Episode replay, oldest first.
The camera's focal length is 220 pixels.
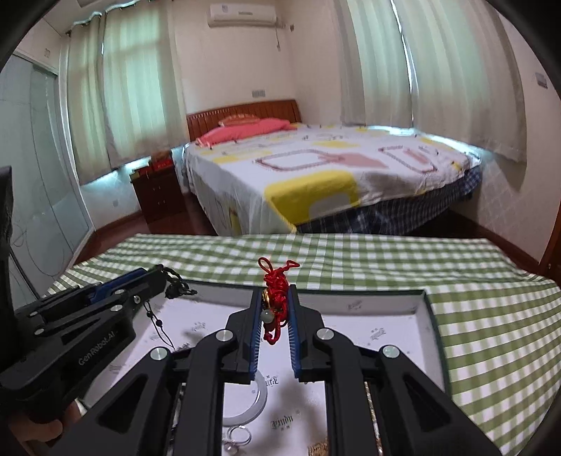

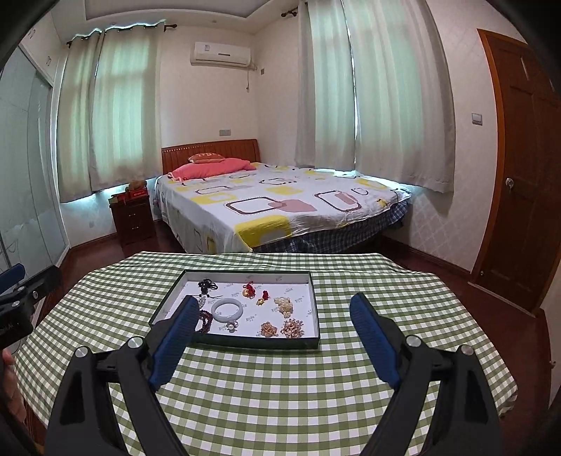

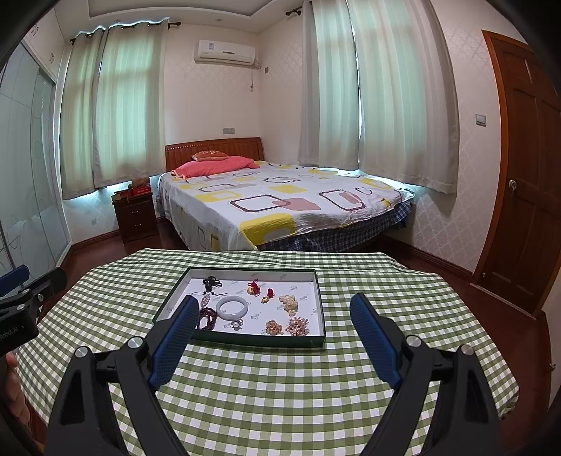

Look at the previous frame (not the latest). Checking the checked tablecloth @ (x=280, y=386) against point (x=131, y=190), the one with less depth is the checked tablecloth @ (x=280, y=386).
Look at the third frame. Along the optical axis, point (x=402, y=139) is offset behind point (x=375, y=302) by 3 ft.
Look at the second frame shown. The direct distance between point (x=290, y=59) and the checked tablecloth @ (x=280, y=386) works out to 10 ft.
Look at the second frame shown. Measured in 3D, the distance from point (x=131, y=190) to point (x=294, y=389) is 8 ft.
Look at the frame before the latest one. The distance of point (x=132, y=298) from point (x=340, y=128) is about 6 ft.
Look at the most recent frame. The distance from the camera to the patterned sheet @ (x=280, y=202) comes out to 3 ft.
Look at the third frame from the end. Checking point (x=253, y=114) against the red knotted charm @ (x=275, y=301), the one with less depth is the red knotted charm @ (x=275, y=301).
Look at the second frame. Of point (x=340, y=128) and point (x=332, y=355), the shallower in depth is point (x=332, y=355).
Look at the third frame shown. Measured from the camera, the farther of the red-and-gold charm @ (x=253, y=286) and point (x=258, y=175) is point (x=258, y=175).
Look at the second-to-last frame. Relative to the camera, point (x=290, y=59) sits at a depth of 6 ft.
